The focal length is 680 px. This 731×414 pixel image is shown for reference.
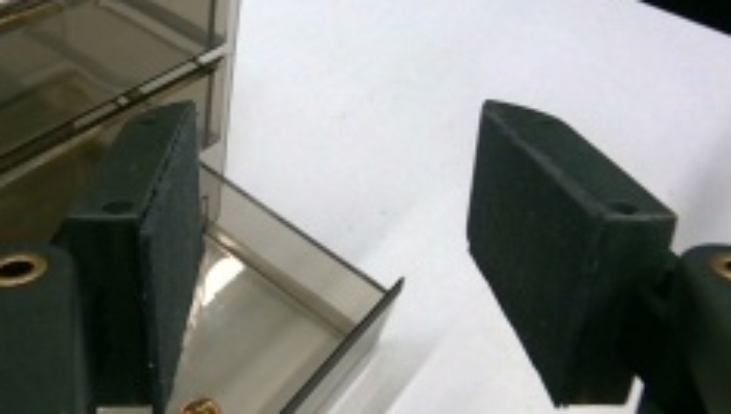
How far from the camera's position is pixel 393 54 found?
1.096 feet

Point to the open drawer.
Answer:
(315, 353)

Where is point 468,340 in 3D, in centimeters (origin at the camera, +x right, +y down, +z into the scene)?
(3.1, 4.2, 21.8)

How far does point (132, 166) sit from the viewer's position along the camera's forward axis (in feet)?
0.280

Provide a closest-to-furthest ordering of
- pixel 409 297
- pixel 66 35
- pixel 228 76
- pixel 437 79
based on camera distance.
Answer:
pixel 66 35, pixel 228 76, pixel 409 297, pixel 437 79

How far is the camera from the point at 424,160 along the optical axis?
27.8 centimetres

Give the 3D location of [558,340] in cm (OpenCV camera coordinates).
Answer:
(2.4, 1.7, 8.8)

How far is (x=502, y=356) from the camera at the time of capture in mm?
216

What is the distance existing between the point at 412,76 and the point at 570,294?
248 mm

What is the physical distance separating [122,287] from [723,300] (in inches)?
2.51

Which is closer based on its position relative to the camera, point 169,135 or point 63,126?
point 169,135

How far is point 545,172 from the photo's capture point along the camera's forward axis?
90 mm

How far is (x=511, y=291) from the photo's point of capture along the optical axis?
100 mm

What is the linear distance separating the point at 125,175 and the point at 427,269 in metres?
0.163

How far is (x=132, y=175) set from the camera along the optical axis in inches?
3.27

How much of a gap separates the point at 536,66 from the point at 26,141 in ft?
0.887

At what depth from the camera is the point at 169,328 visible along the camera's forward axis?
8.5cm

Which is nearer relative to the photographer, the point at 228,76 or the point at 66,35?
the point at 66,35
